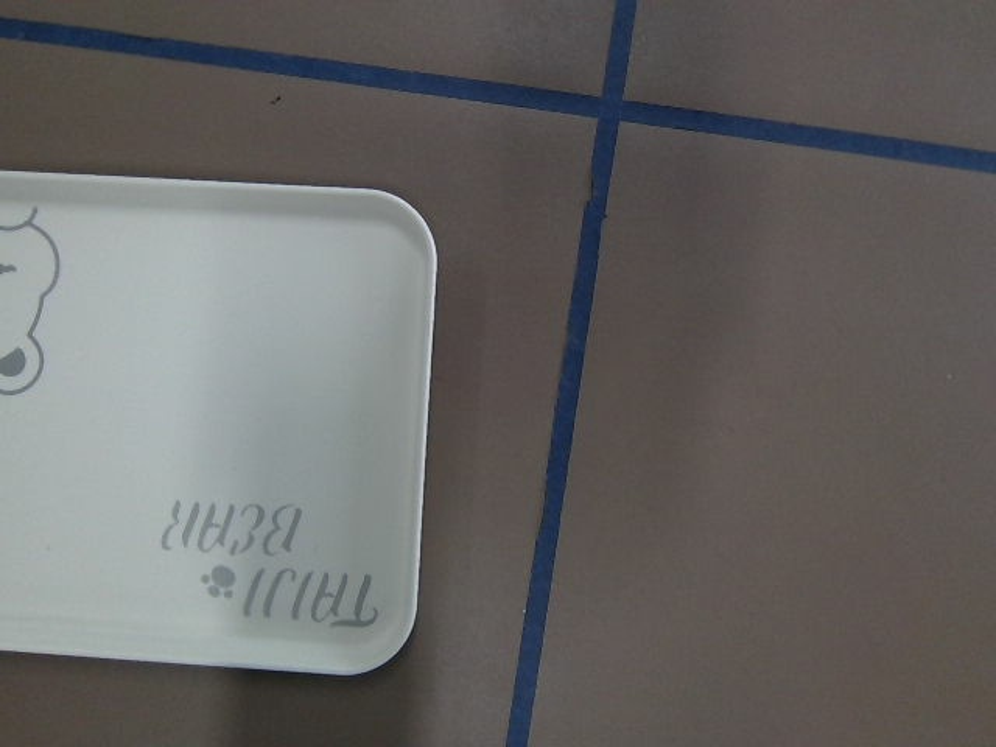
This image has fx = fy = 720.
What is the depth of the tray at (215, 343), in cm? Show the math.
Actual span ≈ 22.7 cm
Opposite edges: (195, 663), (219, 183)
Span in the image = sqrt((219 - 195)^2 + (663 - 183)^2) = 481 px
Distance = focal length * actual span / span in the image = 720 * 22.7 / 481 = 34.0 cm
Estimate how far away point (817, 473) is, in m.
0.341
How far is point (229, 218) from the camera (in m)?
0.343
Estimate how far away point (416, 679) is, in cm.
34.2
